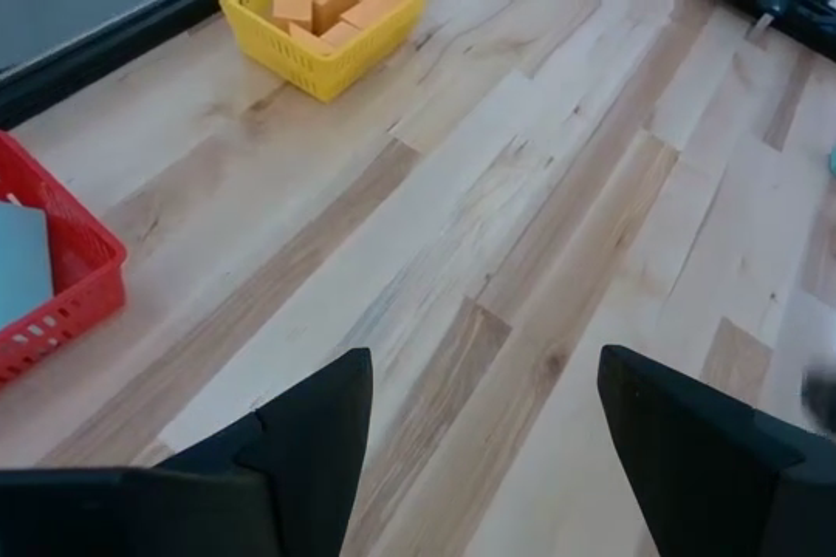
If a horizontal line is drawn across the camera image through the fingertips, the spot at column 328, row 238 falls above it.
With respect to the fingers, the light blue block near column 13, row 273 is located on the left.
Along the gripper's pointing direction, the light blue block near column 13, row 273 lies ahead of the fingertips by 0.160 metres.
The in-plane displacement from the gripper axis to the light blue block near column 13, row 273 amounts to 0.245 metres to the left and 0.032 metres down.
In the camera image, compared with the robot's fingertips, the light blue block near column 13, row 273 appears higher.
